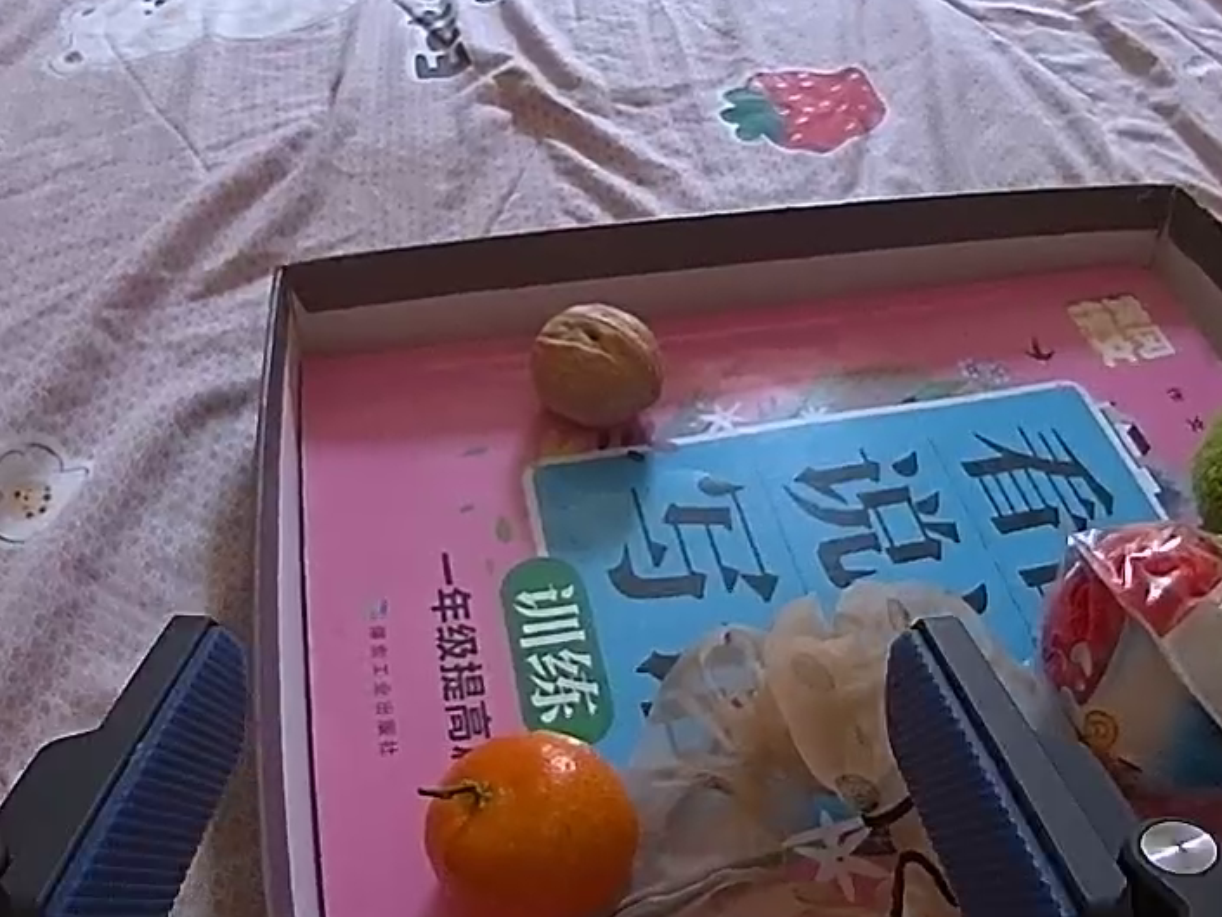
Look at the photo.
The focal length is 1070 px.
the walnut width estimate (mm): 34
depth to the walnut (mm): 273
